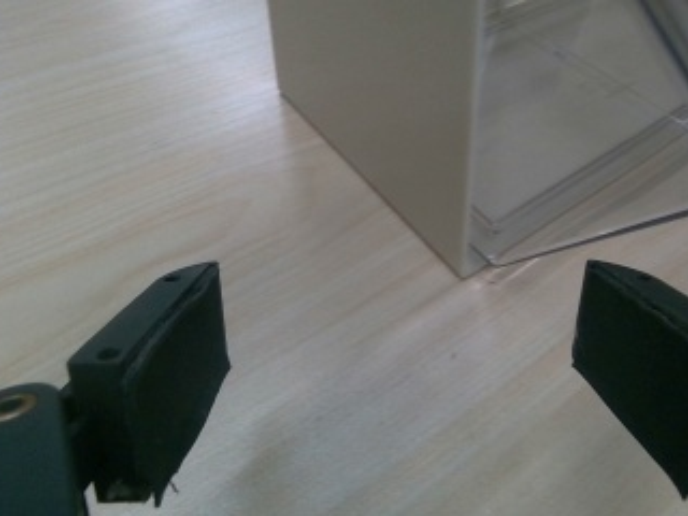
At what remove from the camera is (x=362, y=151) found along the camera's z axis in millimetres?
175

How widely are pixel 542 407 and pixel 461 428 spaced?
0.026 meters

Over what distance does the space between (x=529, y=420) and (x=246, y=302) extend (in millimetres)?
93

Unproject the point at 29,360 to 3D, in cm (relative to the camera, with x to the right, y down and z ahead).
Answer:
(-9.4, 3.1, 14.1)

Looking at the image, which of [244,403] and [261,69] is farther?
[261,69]

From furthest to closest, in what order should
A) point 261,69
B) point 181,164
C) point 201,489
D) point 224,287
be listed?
point 261,69 → point 181,164 → point 224,287 → point 201,489

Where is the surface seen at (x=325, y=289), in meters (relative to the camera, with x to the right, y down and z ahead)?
(-0.006, 0.010, 0.156)

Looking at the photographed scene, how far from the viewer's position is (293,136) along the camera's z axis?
0.655 ft

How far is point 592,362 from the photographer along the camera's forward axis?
9.0cm

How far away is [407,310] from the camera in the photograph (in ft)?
0.499

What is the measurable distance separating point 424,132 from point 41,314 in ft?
0.435

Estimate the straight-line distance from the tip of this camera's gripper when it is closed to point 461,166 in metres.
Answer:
0.043

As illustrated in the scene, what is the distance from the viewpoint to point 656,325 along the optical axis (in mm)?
74

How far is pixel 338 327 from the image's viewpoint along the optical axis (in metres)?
0.148

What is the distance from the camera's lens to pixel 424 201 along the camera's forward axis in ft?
0.507

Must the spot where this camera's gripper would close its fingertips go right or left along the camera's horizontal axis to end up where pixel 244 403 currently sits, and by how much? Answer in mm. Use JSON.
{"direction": "left", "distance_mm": 41}

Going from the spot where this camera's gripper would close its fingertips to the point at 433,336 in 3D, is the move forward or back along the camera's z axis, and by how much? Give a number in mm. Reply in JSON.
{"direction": "forward", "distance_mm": 33}

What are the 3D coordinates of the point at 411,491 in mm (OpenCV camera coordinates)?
(18, 61, 121)

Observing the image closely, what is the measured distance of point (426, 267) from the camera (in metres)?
0.162

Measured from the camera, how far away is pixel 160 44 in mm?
239

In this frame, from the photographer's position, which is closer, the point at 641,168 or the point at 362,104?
the point at 362,104

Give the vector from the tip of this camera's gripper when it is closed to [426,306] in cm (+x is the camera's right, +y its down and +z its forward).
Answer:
(1.5, 0.8, 4.0)

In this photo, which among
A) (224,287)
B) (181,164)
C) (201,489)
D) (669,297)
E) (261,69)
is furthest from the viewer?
(261,69)

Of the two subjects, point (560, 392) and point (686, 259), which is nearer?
point (560, 392)

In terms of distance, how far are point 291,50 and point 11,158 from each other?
0.120 metres

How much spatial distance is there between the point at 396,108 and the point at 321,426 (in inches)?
3.82
